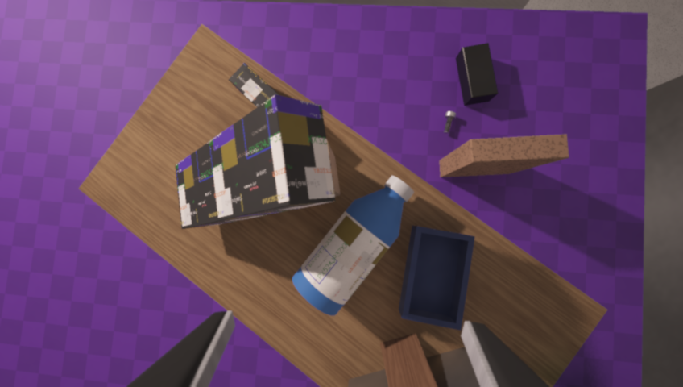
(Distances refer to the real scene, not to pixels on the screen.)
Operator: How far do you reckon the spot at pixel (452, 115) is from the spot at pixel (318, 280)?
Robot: 0.23m
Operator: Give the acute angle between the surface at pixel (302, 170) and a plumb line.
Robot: 41 deg
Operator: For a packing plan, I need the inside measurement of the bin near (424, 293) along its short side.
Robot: 0.05m
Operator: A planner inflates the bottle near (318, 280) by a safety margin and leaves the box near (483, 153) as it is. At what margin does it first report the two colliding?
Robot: 0.04m
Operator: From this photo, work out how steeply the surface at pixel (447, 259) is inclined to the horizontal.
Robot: 0 deg
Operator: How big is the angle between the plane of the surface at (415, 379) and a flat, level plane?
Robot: 77 deg
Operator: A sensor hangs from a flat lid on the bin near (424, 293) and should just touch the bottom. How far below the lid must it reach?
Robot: 0.02m
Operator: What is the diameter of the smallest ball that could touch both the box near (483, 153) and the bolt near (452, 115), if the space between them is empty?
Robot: 0.03m
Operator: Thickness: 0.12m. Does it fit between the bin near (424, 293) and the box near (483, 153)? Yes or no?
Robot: No
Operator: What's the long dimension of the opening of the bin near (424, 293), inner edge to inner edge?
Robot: 0.09m
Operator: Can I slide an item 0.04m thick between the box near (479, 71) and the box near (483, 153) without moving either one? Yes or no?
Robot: Yes
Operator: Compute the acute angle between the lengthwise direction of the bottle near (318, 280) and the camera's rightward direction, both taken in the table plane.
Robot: 51 deg
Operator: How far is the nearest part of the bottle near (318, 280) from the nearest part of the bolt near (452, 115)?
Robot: 0.08m
